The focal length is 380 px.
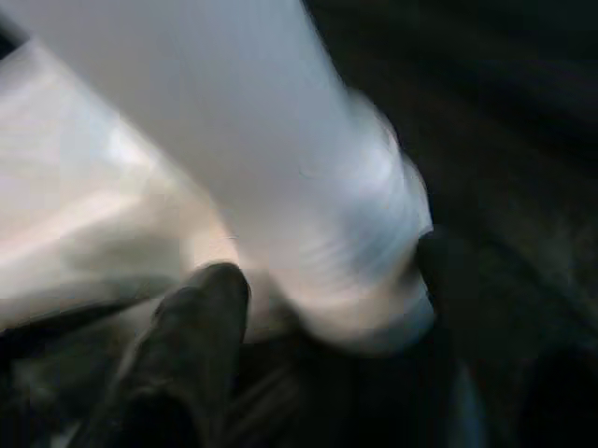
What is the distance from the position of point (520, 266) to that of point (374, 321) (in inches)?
1.65

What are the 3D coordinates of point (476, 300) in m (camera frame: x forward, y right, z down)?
(0.069, 0.033, 0.015)

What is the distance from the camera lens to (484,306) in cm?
6.8

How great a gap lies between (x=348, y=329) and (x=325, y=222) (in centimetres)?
3.8

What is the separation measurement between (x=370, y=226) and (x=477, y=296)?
0.088 ft

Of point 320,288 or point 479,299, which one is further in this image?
point 320,288

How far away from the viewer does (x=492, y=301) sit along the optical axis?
0.067 meters

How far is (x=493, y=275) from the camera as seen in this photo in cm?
6.9

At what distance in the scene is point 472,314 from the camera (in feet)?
0.227

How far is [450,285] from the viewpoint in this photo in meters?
0.077

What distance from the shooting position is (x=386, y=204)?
3.43 inches

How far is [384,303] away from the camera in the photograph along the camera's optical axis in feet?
0.321

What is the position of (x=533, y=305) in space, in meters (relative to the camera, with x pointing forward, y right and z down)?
(0.061, 0.038, 0.014)

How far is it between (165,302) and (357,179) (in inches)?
1.83

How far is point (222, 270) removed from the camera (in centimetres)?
8.0

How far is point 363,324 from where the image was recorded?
0.335 ft

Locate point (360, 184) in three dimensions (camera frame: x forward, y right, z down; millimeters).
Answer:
(83, 13, -8)

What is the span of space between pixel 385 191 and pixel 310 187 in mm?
20

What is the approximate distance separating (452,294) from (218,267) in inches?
1.91
